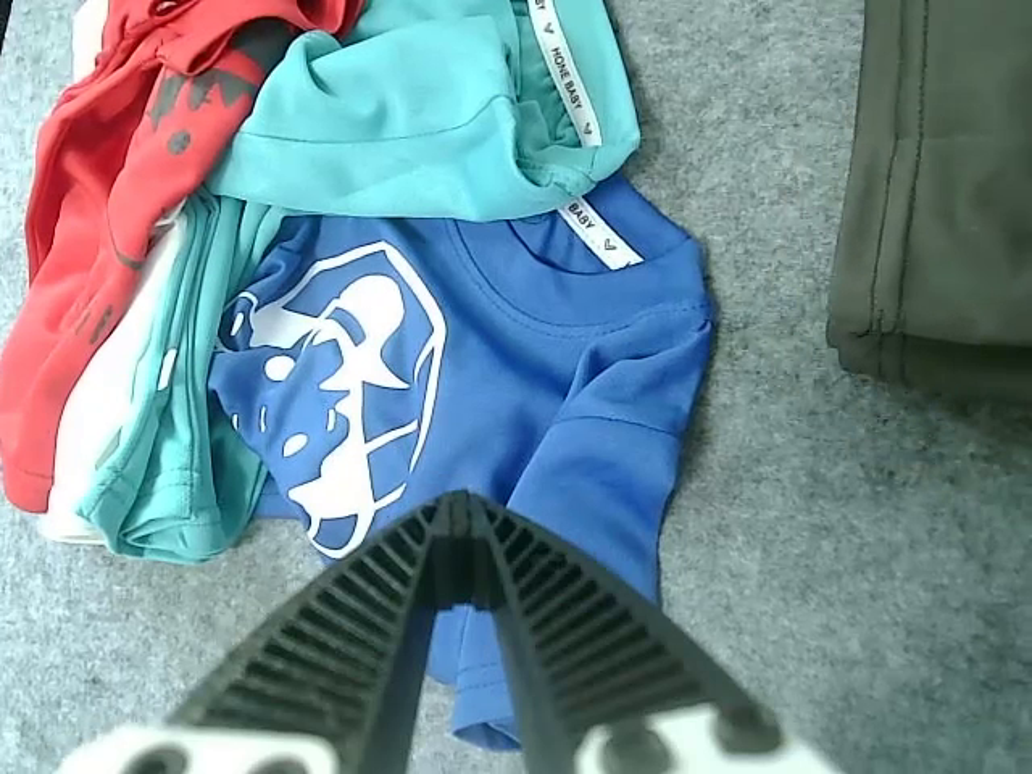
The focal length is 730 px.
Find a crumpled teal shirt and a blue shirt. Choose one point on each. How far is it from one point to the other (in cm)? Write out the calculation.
Crumpled teal shirt: at (402, 128), depth ≈ 27.1 cm
Blue shirt: at (547, 363), depth ≈ 26.6 cm
Difference in the image plane ≈ 10.3 cm
Depth difference = 27.1 − 26.6 = 0.5 cm
Total distance = √(difference in the image plane² + depth difference²) = √(10.3² + 0.5²) = 10.3 cm
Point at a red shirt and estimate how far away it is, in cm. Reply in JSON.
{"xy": [91, 226], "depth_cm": 32.0}
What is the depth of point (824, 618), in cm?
22.4
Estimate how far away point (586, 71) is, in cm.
27.8
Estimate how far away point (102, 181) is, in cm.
32.4
